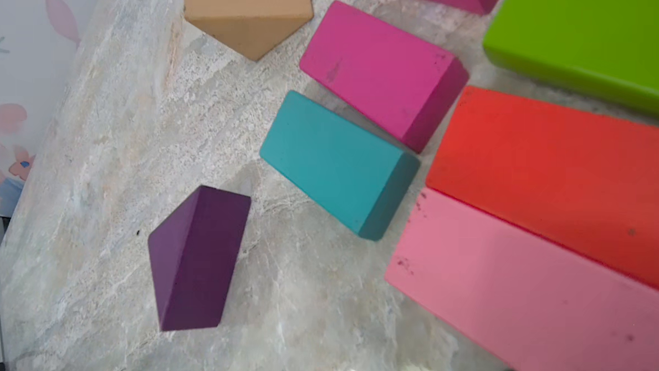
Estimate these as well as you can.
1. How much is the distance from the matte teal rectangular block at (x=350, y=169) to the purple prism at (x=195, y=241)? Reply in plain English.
Estimated: 2.9 inches.
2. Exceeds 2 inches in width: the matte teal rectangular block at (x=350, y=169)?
no
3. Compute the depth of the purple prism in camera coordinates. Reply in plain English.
I'd say 6.1 inches.
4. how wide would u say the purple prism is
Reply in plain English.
About 1.5 inches, judging by the image.
